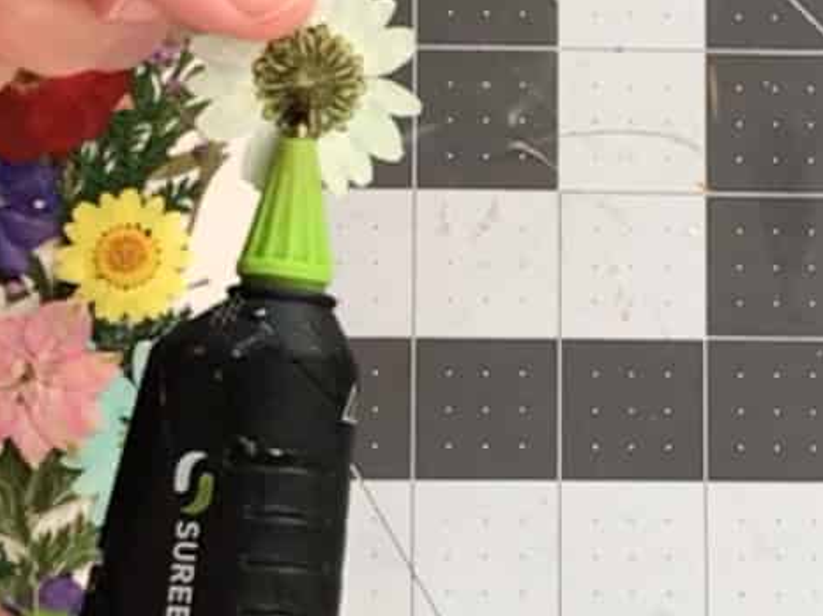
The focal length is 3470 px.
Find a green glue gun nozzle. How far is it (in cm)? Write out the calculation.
Location: (290, 223)
Opposite edges: (285, 285), (295, 133)
Size in the image = sqrt((295 - 285)**2 + (285 - 133)**2) = 152 px
Actual size ~ 2.3 cm
Distance = focal length * actual size / size in the image = 3470 * 2.3 / 152 = 52.5 cm
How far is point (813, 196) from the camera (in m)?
0.67
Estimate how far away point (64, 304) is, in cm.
64.7
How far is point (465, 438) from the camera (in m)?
0.66
